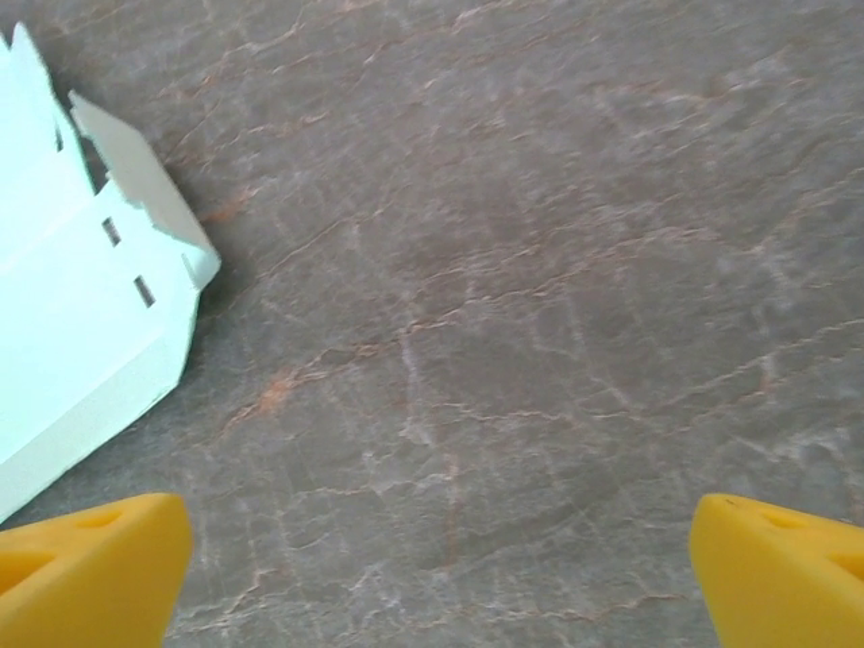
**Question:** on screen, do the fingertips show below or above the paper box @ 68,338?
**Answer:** below

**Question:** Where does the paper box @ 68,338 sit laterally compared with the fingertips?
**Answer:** left by 187 mm

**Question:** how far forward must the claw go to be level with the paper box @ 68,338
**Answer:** 165 mm

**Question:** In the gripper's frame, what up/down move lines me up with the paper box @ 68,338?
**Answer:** down by 51 mm

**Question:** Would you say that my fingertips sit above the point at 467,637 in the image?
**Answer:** yes

